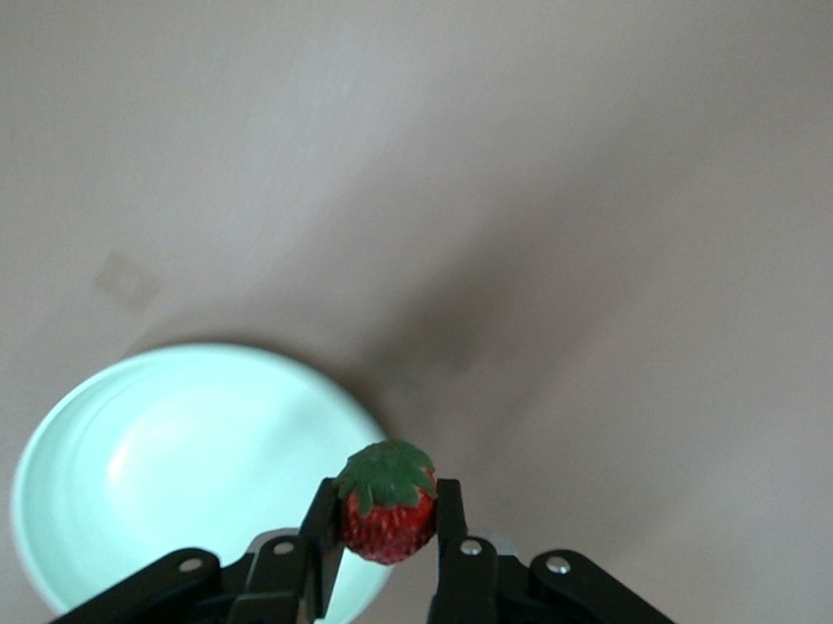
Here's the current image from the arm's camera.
**Width across the red strawberry, please. (in cm)**
2.6

**Depth estimate for the plate, please. (in cm)**
27.6

